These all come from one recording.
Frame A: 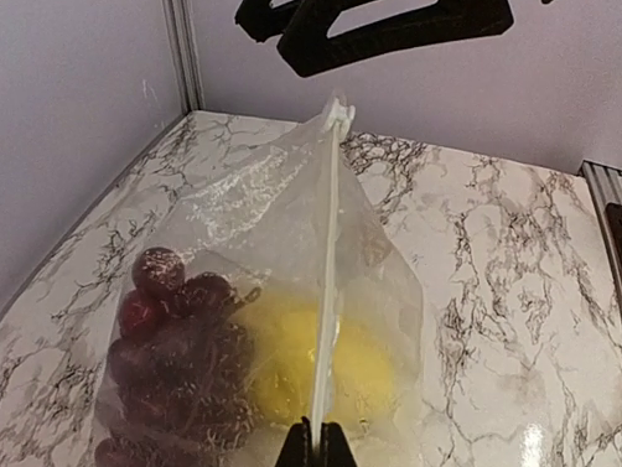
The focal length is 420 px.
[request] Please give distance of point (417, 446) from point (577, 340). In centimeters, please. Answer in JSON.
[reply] {"value_cm": 21.5}
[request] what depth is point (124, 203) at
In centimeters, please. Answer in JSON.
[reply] {"value_cm": 55.1}
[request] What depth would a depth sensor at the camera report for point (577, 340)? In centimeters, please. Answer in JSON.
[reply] {"value_cm": 37.6}
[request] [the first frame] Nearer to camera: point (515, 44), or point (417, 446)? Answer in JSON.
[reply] {"value": "point (417, 446)"}
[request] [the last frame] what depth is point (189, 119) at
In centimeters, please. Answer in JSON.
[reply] {"value_cm": 71.7}
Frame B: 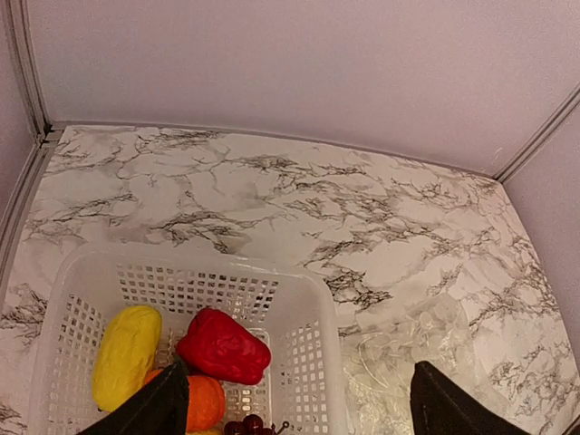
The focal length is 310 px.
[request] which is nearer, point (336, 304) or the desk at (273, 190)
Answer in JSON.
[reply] {"value": "point (336, 304)"}
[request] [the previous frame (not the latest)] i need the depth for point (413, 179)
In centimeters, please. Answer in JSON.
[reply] {"value_cm": 57.7}
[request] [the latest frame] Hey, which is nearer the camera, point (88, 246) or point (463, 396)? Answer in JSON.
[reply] {"value": "point (463, 396)"}
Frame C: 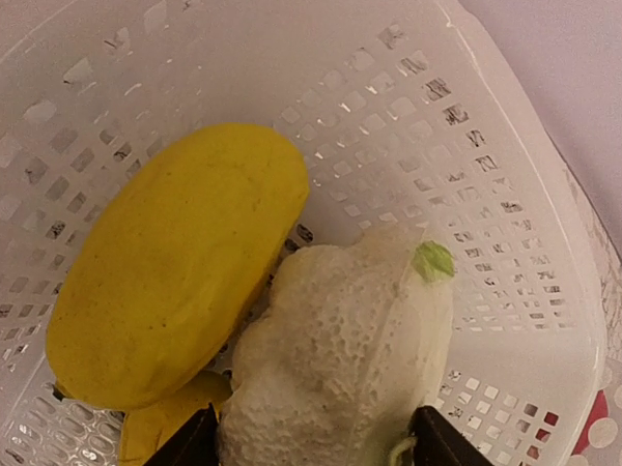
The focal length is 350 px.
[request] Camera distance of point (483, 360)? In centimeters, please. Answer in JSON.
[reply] {"value_cm": 18.9}
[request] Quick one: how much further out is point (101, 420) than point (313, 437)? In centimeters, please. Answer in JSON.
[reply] {"value_cm": 5.4}
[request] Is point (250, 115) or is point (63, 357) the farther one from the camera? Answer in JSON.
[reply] {"value": "point (250, 115)"}
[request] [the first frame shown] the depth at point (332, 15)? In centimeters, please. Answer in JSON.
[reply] {"value_cm": 11.8}
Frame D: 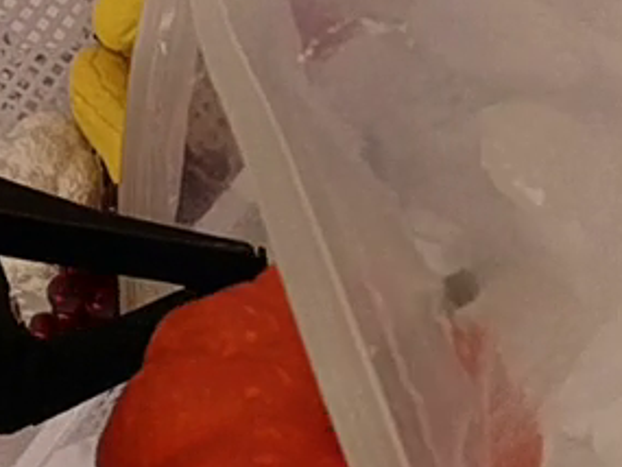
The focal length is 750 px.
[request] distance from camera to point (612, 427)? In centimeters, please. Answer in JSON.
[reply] {"value_cm": 30.2}
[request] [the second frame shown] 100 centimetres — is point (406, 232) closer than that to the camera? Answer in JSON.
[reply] {"value": true}
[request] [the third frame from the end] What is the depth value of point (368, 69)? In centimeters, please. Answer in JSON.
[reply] {"value_cm": 49.4}
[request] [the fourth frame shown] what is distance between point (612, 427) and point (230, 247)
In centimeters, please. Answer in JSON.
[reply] {"value_cm": 22.3}
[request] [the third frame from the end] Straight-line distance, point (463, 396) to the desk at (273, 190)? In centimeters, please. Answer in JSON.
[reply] {"value_cm": 44.2}
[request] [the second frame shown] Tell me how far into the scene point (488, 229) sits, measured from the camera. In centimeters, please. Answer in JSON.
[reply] {"value_cm": 62.7}
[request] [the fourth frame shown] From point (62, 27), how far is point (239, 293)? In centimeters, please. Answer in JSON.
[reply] {"value_cm": 39.3}
